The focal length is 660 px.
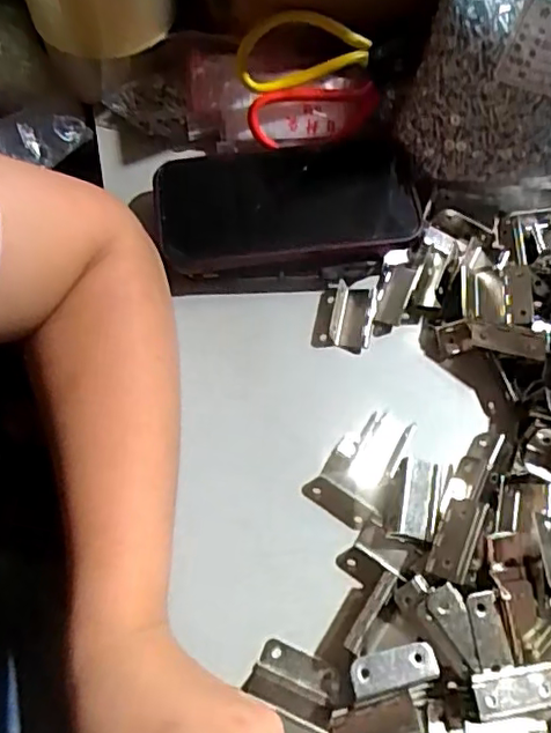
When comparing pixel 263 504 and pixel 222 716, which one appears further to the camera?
pixel 263 504

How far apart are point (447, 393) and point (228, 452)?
5.25 inches

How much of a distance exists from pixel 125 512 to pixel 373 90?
30.7 cm

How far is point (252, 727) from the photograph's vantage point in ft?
0.842

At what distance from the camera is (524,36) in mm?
336

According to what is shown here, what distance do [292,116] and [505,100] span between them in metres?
0.133

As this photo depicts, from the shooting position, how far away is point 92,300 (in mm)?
318

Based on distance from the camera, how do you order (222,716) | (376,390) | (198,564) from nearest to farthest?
(222,716), (198,564), (376,390)

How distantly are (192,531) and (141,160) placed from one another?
251 mm

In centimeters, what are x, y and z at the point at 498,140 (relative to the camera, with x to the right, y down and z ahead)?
(13.2, -13.4, 38.6)

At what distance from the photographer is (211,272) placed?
39.6 cm

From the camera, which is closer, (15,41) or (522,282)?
(522,282)

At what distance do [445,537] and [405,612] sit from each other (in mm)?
42

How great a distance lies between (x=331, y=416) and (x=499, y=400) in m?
0.099

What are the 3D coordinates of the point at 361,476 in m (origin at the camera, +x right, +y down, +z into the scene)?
(0.047, 0.061, 0.369)

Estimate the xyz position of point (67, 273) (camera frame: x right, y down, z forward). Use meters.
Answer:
(-0.102, -0.046, 0.317)

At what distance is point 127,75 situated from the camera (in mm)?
434

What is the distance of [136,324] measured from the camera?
32.5 cm

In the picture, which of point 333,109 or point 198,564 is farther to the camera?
point 333,109

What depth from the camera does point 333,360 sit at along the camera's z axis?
398mm

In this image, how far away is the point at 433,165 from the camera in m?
0.418

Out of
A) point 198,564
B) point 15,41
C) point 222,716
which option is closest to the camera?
point 222,716

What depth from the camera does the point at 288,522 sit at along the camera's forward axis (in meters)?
0.363
